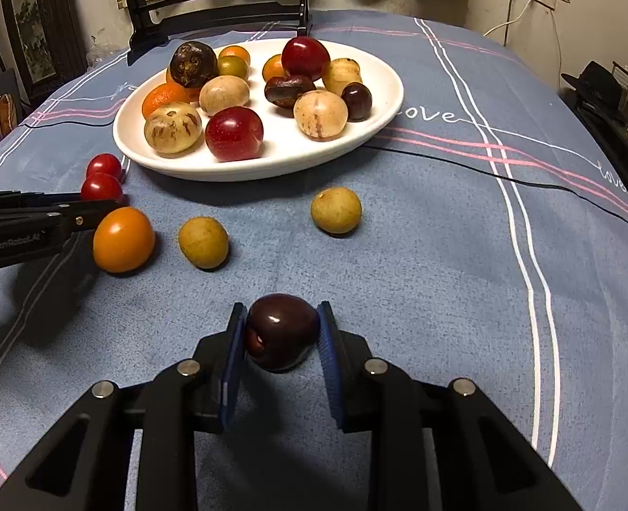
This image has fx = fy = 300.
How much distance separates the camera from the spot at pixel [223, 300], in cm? 13.9 centimeters
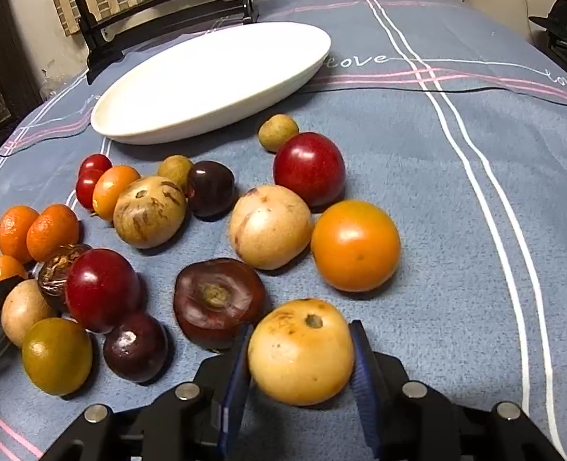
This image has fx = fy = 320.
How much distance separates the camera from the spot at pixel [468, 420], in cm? 6.0 centimeters
